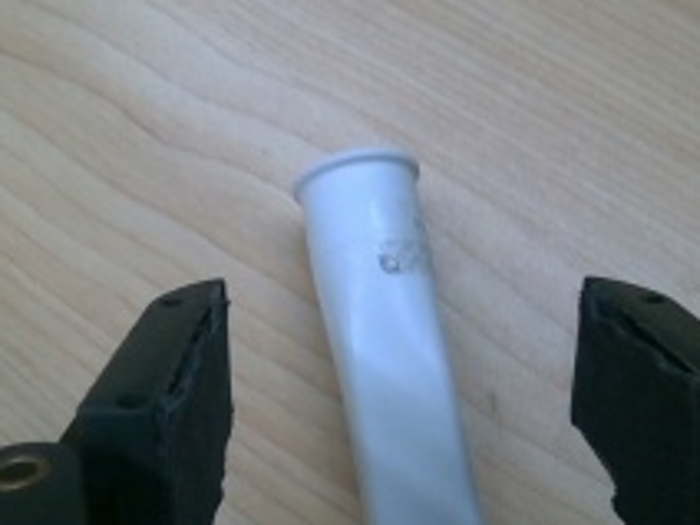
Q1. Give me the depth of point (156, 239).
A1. Approximately 0.160 m.

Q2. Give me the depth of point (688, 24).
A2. Approximately 0.185 m.

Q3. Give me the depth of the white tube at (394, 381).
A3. Approximately 0.129 m.

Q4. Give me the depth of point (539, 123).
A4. Approximately 0.173 m.

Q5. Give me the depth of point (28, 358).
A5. Approximately 0.149 m.

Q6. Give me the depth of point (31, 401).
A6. Approximately 0.146 m.

